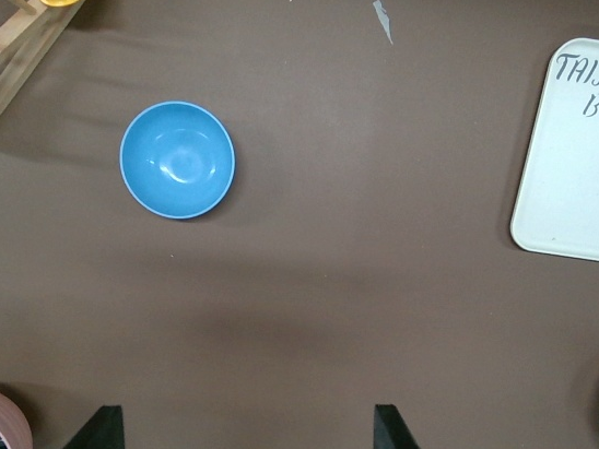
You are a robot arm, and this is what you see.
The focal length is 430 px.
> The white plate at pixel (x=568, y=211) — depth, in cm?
Approximately 55.2 cm.
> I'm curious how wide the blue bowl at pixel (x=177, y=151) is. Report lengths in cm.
Approximately 13.4 cm.
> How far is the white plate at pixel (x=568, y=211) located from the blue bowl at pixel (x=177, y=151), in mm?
Approximately 514 mm.
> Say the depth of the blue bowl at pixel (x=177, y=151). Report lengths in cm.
Approximately 52.9 cm.
